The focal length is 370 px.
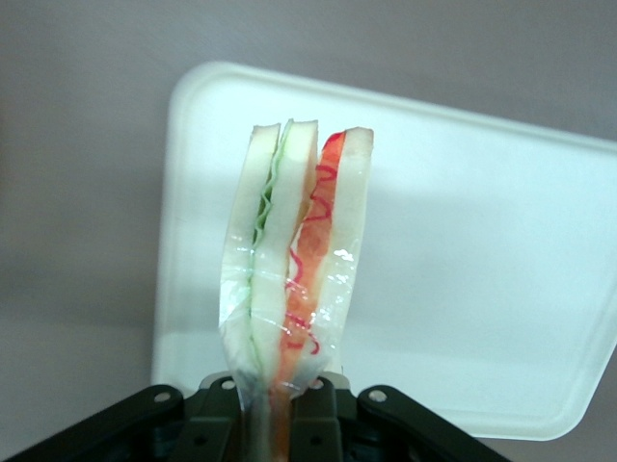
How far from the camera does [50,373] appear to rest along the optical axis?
0.284 m

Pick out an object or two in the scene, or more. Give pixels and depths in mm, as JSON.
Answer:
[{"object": "tray", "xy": [463, 270], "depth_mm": 291}, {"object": "sandwich", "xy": [294, 260], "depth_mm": 115}]

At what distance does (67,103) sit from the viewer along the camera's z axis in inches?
9.11

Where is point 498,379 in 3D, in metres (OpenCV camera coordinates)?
(0.165, 0.127, 0.327)

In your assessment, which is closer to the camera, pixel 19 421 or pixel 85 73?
pixel 85 73

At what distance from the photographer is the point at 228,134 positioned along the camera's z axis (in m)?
0.244

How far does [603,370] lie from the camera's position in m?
0.336

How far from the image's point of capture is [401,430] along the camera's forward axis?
0.095 metres

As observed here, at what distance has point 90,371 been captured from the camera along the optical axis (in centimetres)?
28.7

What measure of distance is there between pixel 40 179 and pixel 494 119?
308 millimetres

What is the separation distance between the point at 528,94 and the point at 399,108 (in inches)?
3.65

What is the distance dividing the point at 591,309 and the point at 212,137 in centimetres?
33.5

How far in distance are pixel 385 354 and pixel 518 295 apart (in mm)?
119

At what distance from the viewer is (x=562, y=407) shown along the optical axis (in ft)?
1.130

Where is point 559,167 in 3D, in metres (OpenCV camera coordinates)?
(0.184, -0.050, 0.275)

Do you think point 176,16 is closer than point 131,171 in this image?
Yes

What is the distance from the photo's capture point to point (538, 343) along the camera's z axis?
32.0 centimetres

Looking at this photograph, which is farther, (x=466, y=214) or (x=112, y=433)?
(x=466, y=214)
